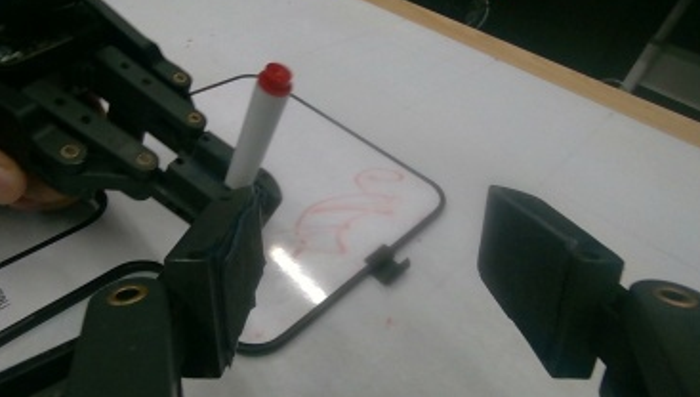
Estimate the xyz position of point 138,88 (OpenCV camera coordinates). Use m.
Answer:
(-0.083, -0.043, 0.159)

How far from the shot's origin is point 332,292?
0.675 ft

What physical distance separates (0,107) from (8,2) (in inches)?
1.39

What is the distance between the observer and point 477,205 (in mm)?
269

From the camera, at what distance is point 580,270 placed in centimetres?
7.2

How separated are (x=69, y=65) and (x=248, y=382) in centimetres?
14.4

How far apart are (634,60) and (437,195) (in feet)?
5.197

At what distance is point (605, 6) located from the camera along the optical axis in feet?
4.896

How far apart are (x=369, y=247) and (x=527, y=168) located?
0.147m

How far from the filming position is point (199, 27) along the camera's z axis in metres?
0.410

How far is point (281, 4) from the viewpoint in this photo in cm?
47.6

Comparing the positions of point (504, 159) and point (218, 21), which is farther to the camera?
point (218, 21)

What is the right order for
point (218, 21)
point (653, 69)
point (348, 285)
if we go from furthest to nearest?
point (653, 69)
point (218, 21)
point (348, 285)

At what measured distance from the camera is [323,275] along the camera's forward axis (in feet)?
0.697

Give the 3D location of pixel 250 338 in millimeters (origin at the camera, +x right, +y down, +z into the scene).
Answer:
(-45, 63, 184)

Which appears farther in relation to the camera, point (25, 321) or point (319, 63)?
point (319, 63)

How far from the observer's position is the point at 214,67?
0.356 metres

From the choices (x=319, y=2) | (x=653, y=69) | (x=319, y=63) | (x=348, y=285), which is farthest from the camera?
(x=653, y=69)

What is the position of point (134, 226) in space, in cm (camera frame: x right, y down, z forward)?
(-11.7, 1.5, 22.1)

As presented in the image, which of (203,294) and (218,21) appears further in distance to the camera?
(218,21)

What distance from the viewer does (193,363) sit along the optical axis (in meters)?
0.072

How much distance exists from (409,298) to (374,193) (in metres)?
0.075

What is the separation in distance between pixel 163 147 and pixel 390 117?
170 millimetres
